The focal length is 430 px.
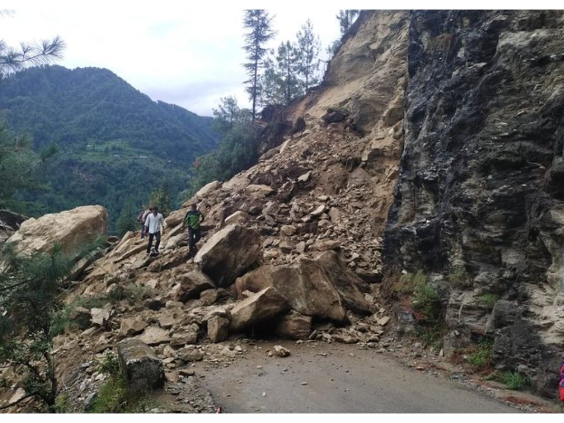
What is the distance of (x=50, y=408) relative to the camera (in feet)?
24.3

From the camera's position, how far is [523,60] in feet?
28.9

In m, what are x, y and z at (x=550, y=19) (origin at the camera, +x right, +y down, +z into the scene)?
(5.27, -3.76, 8.48)

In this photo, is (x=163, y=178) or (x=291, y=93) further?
(x=163, y=178)

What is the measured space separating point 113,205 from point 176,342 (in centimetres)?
4420

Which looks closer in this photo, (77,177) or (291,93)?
(291,93)

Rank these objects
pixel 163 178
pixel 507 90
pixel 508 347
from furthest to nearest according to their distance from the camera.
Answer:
1. pixel 163 178
2. pixel 507 90
3. pixel 508 347

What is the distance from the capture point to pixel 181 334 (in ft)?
29.3

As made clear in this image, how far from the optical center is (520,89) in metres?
8.78

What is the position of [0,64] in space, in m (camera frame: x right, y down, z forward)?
(-3.74, -1.96, 5.71)

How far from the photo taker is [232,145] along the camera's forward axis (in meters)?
25.2

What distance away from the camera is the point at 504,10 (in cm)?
967

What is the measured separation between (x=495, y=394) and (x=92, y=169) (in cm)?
5942

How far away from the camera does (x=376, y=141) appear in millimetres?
16766

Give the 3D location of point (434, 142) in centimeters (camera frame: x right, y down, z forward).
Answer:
(398, -180, 1126)

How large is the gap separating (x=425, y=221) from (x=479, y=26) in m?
4.87

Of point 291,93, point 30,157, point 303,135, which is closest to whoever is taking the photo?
point 30,157

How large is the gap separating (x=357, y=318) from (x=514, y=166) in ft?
15.8

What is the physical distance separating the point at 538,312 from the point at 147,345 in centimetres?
690

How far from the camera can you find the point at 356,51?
80.9 feet

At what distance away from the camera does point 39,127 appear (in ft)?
222

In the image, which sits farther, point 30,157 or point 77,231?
point 77,231

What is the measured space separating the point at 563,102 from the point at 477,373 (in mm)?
5050
